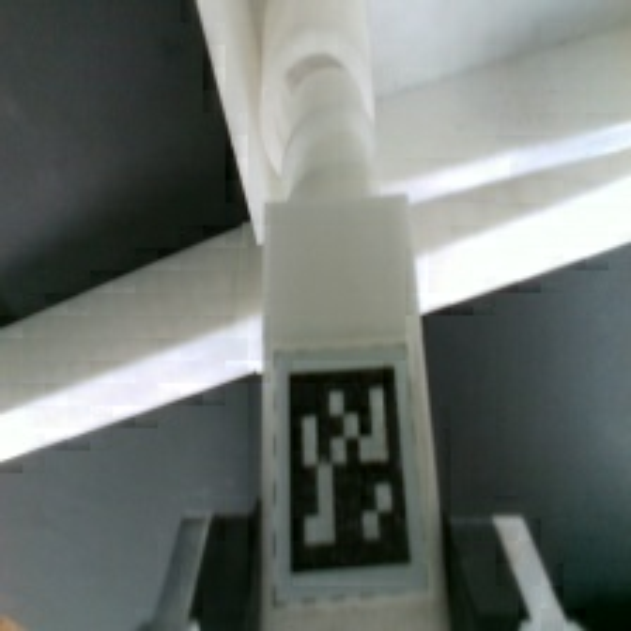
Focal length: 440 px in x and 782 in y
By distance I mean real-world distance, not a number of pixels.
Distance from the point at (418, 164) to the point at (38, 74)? 13.2 centimetres.
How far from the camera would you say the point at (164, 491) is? 30.5 centimetres.
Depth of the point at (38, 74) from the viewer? 15.6 centimetres.
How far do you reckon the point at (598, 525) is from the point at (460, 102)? 30.0 centimetres.
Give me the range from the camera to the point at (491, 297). 21.8 centimetres.
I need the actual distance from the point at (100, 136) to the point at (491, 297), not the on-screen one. 17.7 centimetres.
